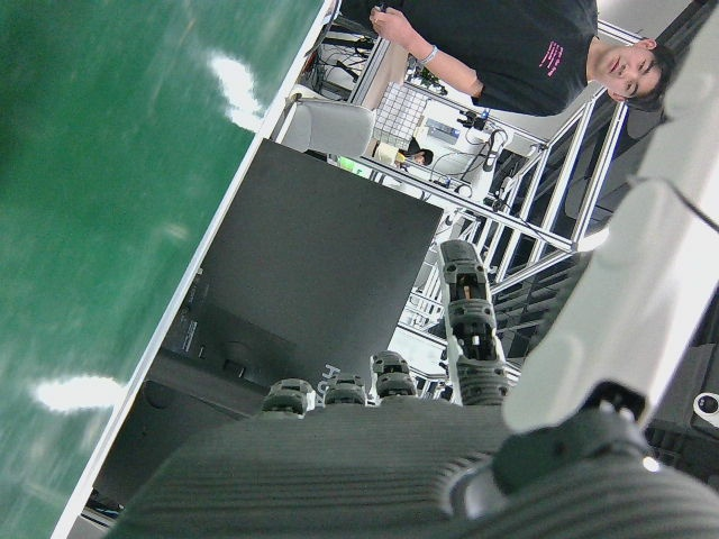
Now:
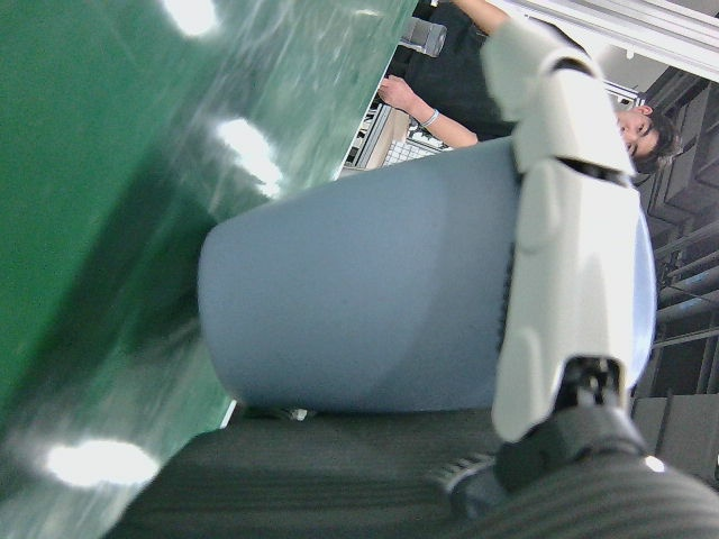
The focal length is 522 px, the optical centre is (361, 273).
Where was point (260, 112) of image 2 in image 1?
out of view
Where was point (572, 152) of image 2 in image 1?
moved
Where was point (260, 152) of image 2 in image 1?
out of view
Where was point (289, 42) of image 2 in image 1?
out of view
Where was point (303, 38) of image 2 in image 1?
out of view
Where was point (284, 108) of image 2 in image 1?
out of view
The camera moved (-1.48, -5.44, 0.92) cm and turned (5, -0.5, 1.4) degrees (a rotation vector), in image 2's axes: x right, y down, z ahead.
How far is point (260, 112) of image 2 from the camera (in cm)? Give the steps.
In image 1: out of view, so can't triangulate
Depth by eye ≈ 15.5 cm
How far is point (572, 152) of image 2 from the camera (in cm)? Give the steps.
In image 1: it moved, so can't triangulate
Depth by eye ≈ 8.9 cm
